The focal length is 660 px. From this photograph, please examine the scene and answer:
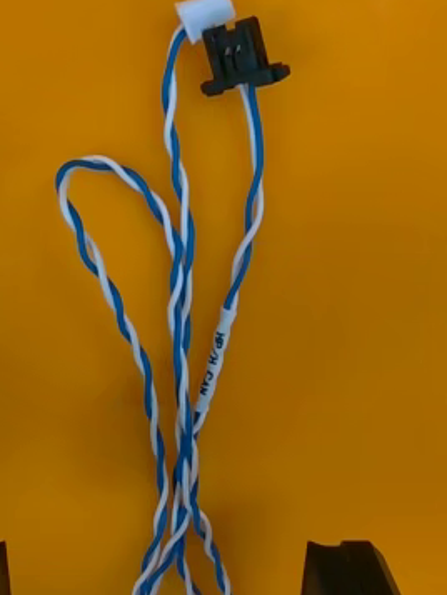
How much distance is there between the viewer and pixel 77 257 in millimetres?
115

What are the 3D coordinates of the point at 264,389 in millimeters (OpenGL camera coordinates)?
(7, -17, -127)

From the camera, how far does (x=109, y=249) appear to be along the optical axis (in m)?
0.12

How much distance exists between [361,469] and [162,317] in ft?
0.17

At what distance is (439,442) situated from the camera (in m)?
0.13

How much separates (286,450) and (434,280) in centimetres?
4.3

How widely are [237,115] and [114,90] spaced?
2.1 cm

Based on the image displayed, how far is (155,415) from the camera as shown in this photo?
123 millimetres

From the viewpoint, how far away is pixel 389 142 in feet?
0.37

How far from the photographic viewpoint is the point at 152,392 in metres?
0.12

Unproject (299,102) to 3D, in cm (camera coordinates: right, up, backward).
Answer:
(1.3, 3.3, -11.0)

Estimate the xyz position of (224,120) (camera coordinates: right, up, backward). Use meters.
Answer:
(0.000, 0.030, -0.109)

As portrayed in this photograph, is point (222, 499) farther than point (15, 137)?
Yes

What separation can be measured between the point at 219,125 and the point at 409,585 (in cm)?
10.3

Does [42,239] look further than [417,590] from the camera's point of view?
No

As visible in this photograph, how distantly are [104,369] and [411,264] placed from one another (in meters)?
0.06

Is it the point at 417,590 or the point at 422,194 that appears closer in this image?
the point at 422,194

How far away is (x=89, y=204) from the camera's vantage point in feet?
0.37

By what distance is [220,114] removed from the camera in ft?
0.36

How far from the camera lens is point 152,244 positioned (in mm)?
115

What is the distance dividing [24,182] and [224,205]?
35 millimetres
